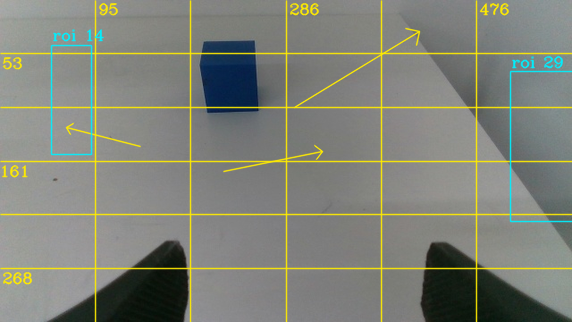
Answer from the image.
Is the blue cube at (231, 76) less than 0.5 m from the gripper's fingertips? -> yes
